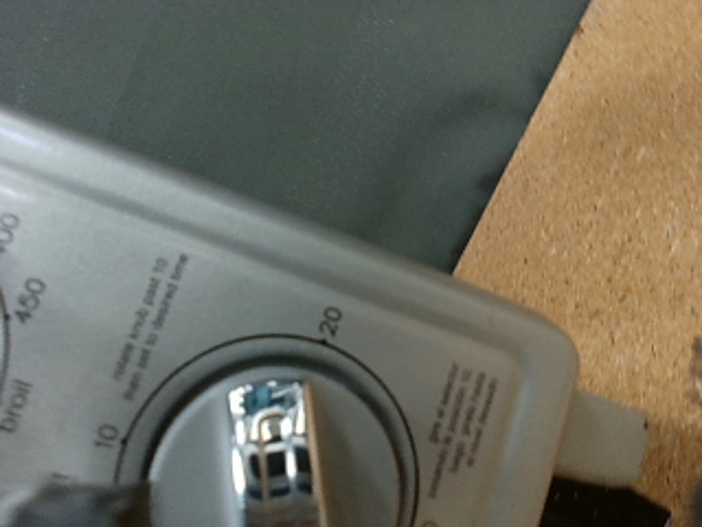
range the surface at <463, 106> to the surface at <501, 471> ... 295 millimetres
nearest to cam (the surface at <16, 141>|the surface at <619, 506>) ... the surface at <16, 141>
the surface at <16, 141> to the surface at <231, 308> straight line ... 38 millimetres
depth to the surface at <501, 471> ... 105 millimetres
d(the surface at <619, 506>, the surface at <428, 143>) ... 232 millimetres
